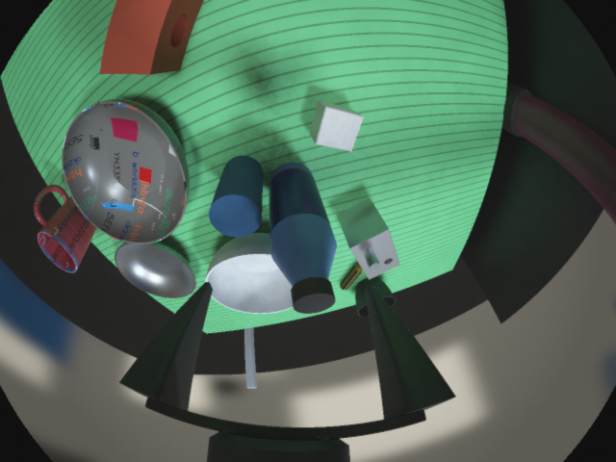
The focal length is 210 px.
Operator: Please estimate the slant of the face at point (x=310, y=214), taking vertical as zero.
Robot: 0 degrees
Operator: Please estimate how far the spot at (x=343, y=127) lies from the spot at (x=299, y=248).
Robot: 119 mm
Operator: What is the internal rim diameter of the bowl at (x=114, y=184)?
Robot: 174 mm
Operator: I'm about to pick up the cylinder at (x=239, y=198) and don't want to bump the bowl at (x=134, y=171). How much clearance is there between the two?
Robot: 29 mm
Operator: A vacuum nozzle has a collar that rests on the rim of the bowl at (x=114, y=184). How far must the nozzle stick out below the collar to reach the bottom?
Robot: 50 mm
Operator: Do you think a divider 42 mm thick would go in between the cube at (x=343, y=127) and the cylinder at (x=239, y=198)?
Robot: yes
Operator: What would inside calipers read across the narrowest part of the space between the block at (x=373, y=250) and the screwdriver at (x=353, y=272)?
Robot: 10 mm
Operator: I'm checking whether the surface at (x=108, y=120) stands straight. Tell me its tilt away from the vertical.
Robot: 57 degrees
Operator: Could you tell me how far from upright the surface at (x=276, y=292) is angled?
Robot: 23 degrees
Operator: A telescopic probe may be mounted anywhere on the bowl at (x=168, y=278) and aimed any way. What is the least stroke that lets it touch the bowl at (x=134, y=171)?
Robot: 15 mm
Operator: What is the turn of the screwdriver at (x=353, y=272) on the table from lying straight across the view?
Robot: 71 degrees
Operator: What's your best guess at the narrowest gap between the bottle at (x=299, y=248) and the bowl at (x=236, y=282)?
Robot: 29 mm
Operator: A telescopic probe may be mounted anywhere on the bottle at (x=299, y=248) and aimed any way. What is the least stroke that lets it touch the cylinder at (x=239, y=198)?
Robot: 8 mm
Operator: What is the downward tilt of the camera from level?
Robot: 46 degrees
